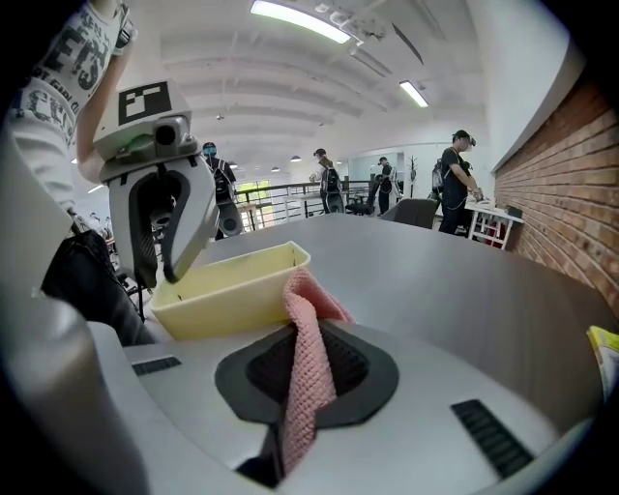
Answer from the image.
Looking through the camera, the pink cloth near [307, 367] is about 7.6 cm away.
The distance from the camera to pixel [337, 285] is 24.2 cm.
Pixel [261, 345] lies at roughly 7.0 cm from the camera.
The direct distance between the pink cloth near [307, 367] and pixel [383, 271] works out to 24.0 cm.
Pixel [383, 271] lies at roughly 26.6 cm from the camera.
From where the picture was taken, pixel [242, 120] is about 333.8 cm away.
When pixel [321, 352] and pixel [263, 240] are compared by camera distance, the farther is pixel [263, 240].
